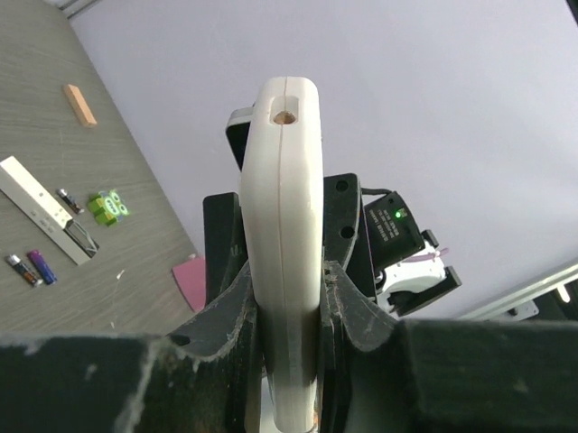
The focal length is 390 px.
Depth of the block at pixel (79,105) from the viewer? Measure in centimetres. I'd estimate 69.2 cm.
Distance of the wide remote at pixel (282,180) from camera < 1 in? nope
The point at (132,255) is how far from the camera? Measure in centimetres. I'd say 64.2 cm.
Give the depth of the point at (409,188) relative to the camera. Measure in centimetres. Looks like 83.9 cm.
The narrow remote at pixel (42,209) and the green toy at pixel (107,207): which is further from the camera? It would be the green toy.
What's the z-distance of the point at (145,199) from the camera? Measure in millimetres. 773 mm or so.
